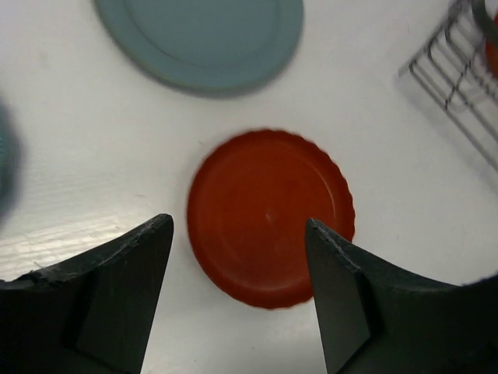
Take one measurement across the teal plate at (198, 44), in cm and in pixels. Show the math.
True span ≈ 18.0 cm
Edge pixels: (119, 45), (296, 45)
Span in pixels = 296 - 119 = 177 px
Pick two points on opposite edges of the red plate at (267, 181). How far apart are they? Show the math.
True span ≈ 17.0 cm
Edge pixels: (218, 286), (315, 146)
Span in pixels = sqrt((315 - 218)^2 + (286 - 146)^2) = 170 px
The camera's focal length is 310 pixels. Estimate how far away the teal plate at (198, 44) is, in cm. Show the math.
Depth = focal length * true span / span in pixels = 310 * 18.0 / 177 = 31.5 cm
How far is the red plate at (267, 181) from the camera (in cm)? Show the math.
Depth = focal length * true span / span in pixels = 310 * 17.0 / 170 = 31.0 cm
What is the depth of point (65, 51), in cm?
28.2
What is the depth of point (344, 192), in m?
0.32
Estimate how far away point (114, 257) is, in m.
0.09
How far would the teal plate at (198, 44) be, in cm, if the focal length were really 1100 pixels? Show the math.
Depth = focal length * true span / span in pixels = 1100 * 18.0 / 177 = 111.9 cm
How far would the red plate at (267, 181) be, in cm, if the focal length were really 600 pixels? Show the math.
Depth = focal length * true span / span in pixels = 600 * 17.0 / 170 = 60.0 cm
